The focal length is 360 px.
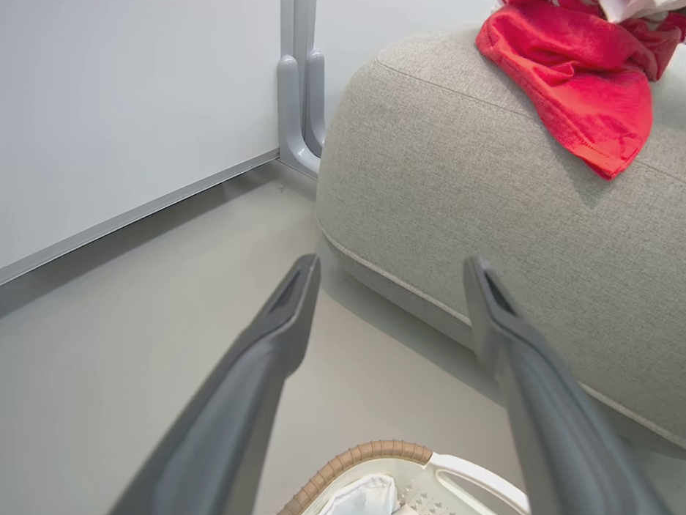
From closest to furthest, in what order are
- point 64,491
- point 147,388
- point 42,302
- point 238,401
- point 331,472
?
point 238,401 < point 331,472 < point 64,491 < point 147,388 < point 42,302

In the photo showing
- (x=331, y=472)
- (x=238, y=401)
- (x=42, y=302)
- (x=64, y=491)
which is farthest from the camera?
(x=42, y=302)

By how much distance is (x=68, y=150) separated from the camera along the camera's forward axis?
40.7 centimetres

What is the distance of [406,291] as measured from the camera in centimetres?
40.9

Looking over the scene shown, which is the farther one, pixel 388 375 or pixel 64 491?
pixel 388 375

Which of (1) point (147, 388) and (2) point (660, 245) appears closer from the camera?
(2) point (660, 245)

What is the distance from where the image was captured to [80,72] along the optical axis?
1.231ft

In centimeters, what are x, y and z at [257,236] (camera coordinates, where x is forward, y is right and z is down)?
(60.1, -13.8, -3.5)

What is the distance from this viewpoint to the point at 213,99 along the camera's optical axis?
1.696ft

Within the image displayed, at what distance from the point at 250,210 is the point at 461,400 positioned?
457 mm

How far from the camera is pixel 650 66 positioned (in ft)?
0.89

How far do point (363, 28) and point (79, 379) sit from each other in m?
0.74

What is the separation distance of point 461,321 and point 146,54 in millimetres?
468

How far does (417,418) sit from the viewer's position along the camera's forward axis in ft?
1.35

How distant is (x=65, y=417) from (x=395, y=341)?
37.0 centimetres

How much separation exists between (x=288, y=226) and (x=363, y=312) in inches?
8.39

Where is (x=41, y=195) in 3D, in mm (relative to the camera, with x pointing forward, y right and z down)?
(409, -329, -67)

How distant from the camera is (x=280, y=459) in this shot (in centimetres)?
37.0

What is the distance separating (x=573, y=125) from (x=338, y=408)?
36.5cm

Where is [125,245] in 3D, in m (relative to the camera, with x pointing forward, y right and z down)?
(0.550, -0.317, -0.018)

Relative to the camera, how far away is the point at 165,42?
0.42 metres

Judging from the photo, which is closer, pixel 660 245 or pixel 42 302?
pixel 660 245

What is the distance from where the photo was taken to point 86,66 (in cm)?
37.6
